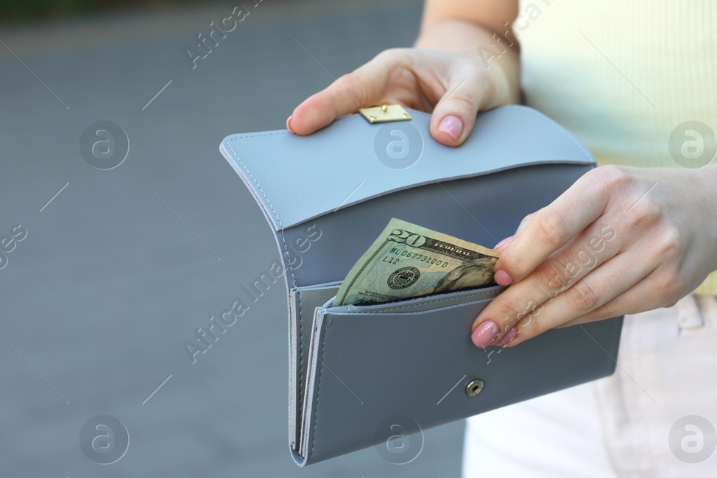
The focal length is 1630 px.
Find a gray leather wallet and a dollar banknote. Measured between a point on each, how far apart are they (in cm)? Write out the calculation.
Gray leather wallet: at (418, 332), depth: about 89.7 cm
Dollar banknote: at (414, 266), depth: about 87.1 cm
Difference in the image plane: about 3.6 cm
Depth difference = 89.7 - 87.1 = 2.6 cm
Total distance = sqrt(difference in the image plane^2 + depth difference^2) = sqrt(3.6^2 + 2.6^2) = 4.4 cm
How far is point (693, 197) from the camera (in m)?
0.87
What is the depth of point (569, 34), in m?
1.05
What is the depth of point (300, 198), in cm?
89.5
